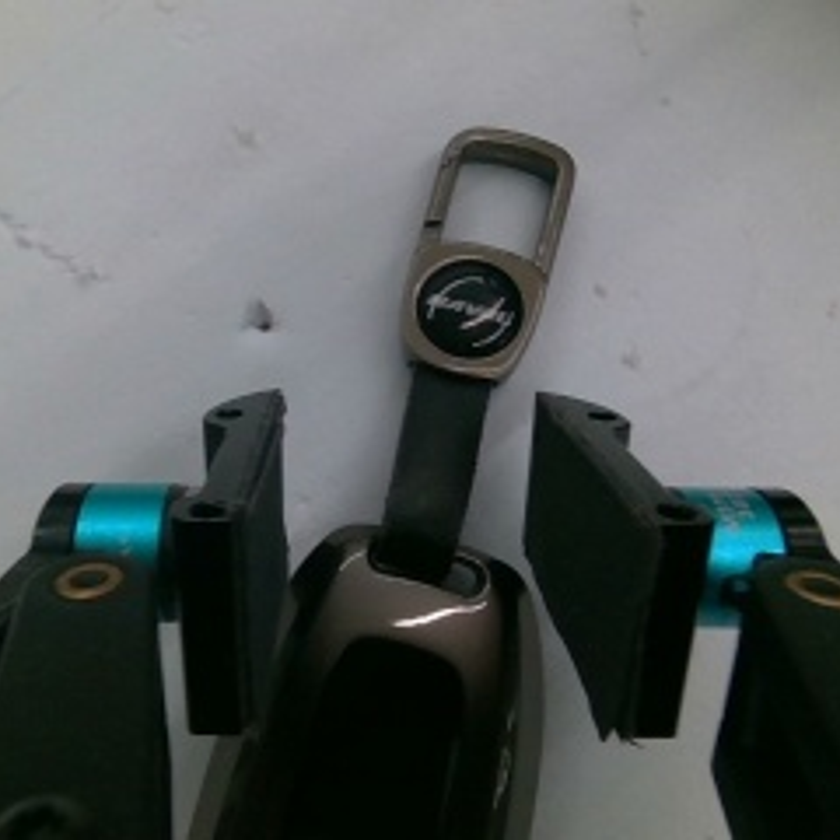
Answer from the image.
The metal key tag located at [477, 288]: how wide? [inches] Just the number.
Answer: 0.8
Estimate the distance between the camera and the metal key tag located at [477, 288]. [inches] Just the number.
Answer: 4.5
